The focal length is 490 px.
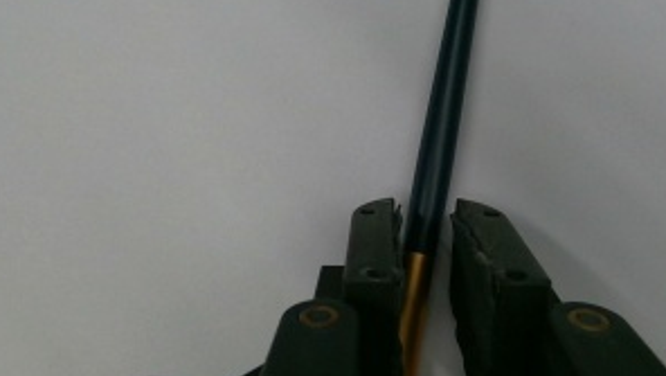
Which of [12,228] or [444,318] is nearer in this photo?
[444,318]

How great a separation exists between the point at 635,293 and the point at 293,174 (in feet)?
0.264

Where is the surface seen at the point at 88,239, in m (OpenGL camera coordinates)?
(-0.056, -0.012, -0.118)

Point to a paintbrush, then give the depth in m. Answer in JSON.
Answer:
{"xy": [451, 79], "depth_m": 0.111}

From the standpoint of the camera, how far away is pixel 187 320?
11.1cm

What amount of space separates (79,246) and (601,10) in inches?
5.31

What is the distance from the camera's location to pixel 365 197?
111mm

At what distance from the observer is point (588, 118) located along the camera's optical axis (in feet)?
0.355

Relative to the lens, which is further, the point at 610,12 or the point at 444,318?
the point at 610,12

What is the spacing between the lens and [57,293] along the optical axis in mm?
117

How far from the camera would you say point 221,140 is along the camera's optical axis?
0.387ft

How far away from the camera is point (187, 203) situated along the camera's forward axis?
0.116 metres

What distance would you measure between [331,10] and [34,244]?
0.089 metres

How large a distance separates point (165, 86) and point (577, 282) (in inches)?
4.16

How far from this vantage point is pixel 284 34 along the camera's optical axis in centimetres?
12.1

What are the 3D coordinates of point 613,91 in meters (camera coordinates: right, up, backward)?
(0.065, 0.023, -0.109)

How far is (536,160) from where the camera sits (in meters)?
0.108

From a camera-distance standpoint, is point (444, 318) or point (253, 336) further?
point (253, 336)
